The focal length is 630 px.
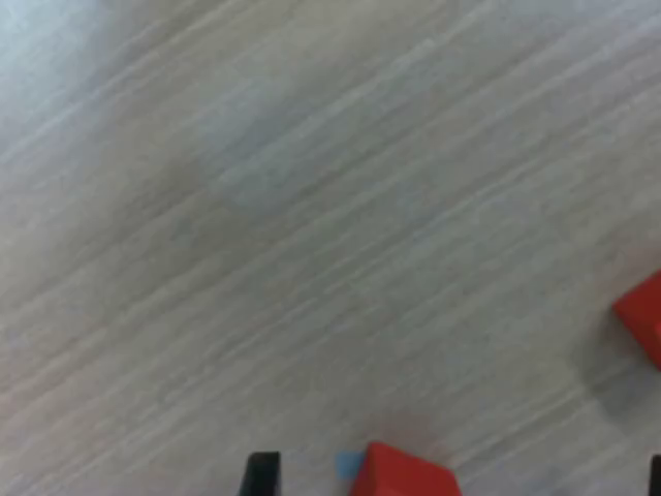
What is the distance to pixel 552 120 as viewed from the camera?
169 mm

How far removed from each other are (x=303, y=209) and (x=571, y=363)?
0.09m

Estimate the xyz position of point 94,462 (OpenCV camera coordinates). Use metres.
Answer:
(-0.067, 0.061, 0.182)

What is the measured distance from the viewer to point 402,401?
7.02 inches

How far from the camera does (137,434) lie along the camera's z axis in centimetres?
18.1

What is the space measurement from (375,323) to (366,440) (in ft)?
0.11

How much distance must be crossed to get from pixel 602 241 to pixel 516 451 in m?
0.06

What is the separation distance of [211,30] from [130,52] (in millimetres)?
22

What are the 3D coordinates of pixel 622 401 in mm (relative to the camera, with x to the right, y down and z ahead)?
(81, 42, 177)

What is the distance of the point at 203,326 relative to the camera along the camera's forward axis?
0.18 metres

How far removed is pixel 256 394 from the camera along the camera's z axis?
17.9 centimetres

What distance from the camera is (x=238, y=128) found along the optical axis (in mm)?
170

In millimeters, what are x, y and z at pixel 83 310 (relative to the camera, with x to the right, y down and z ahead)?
(-68, 17, 177)

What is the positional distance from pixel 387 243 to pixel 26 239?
0.325 feet

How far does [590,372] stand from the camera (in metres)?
0.18

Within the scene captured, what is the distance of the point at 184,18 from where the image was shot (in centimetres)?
16.7

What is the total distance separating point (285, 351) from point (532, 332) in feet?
0.23

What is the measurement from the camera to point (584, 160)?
0.557ft
